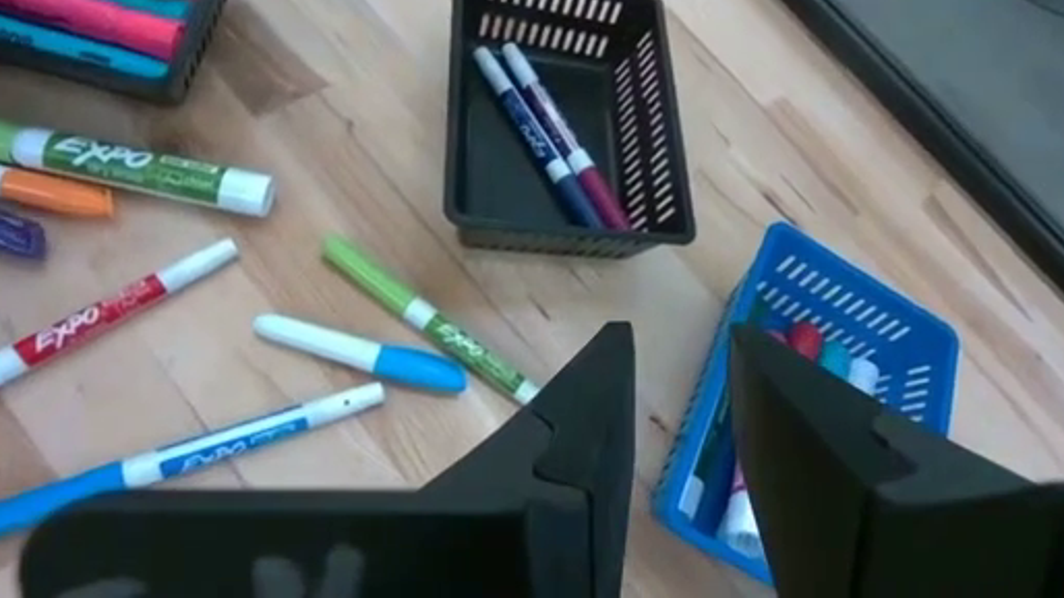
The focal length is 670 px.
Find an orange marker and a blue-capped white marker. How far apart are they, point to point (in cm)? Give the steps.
Orange marker: pixel (61, 195), depth ≈ 26.2 cm
Blue-capped white marker: pixel (396, 363), depth ≈ 27.9 cm
Gap across the image ≈ 14.5 cm
Depth gap = 27.9 − 26.2 = 1.7 cm
Distance = √(gap across the image² + depth gap²) = √(14.5² + 1.7²) = 14.6 cm
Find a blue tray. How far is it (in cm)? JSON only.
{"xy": [806, 286], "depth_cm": 34.2}
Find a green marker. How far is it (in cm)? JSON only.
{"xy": [346, 255], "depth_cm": 29.2}
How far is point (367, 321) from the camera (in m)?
0.292
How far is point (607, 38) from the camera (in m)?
0.388
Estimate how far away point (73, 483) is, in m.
0.226
